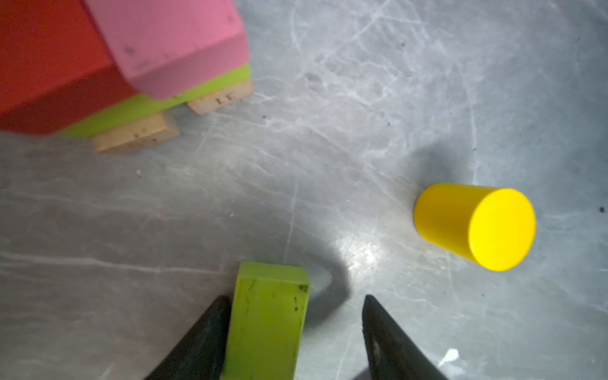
<question>So how far away from us is the scuffed matt green block at (266, 328) in this picture, in meters? No need to be exact. Just the number.</question>
<answer>0.09</answer>
<question>From the camera's point of view, which is nearer: pixel (124, 112) or pixel (150, 287)?</question>
<answer>pixel (124, 112)</answer>
<question>Which of pixel (542, 18) and pixel (255, 38) is at the front, depth-wise?</question>
<answer>pixel (255, 38)</answer>
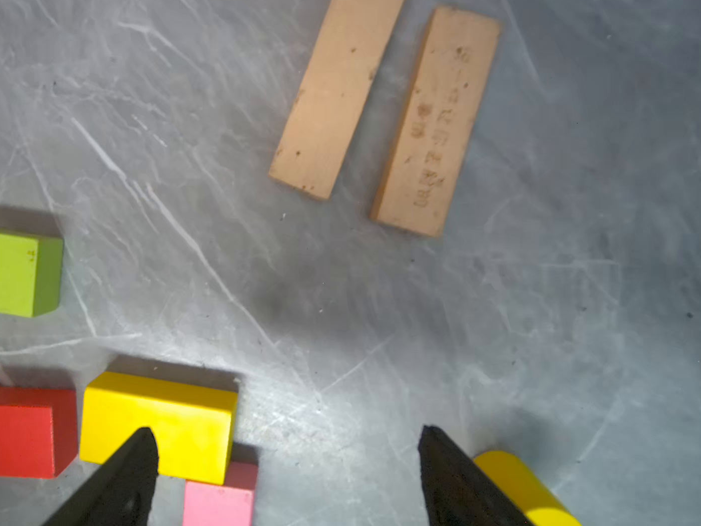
<question>So how far away from us is the cylinder at (541, 503) in this picture, in meters? No need to be exact. Just the number.</question>
<answer>0.14</answer>
